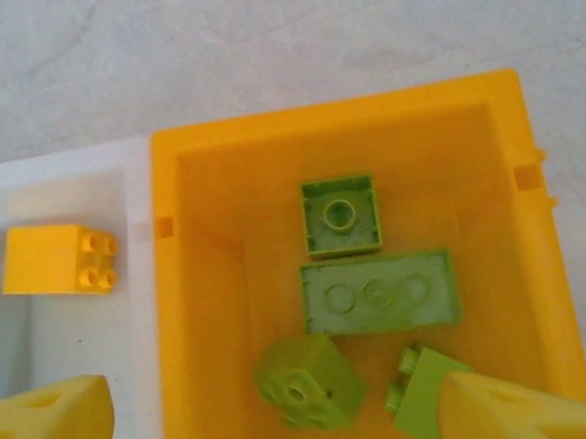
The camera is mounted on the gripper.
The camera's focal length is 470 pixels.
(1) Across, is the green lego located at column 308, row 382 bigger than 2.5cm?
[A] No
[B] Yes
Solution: [B] Yes
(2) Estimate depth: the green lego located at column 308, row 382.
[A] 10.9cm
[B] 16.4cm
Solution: [B] 16.4cm
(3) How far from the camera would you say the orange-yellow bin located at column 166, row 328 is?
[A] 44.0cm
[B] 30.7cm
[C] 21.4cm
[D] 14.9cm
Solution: [D] 14.9cm
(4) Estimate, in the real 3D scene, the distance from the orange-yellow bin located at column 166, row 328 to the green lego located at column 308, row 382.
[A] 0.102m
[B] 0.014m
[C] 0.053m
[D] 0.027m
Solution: [C] 0.053m
